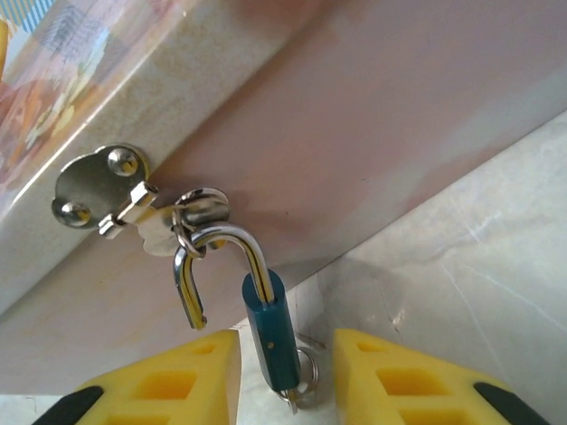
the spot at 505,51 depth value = 7 cm
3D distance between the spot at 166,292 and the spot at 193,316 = 3 cm
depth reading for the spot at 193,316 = 8 cm
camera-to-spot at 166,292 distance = 10 cm
